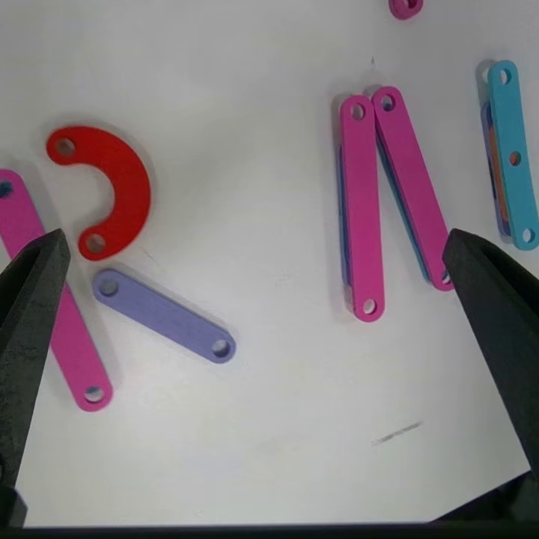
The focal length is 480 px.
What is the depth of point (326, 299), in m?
0.290
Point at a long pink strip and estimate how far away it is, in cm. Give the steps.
Pixel: (395, 129)
Endpoints: (381, 88), (449, 290)
Size in pixels = √((449 − 381)² + (290 − 88)²) = 213 px
True size ≈ 13.0 cm
Distance from the camera = focal length × true size ÷ size in pixels = 480 × 13.0 ÷ 213 = 29.3 cm
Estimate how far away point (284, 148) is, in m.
0.273
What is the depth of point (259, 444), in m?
0.290
